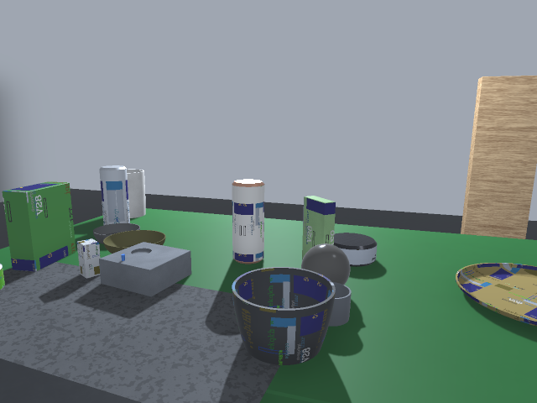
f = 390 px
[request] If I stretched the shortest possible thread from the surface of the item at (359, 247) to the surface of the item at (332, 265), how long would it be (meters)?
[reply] Approx. 0.069 meters.
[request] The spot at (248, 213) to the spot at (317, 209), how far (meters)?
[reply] Approx. 0.109 meters.
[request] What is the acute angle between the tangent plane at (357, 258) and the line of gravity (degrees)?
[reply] Approx. 0°.
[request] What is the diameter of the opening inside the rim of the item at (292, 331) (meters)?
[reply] Approx. 0.100 meters.
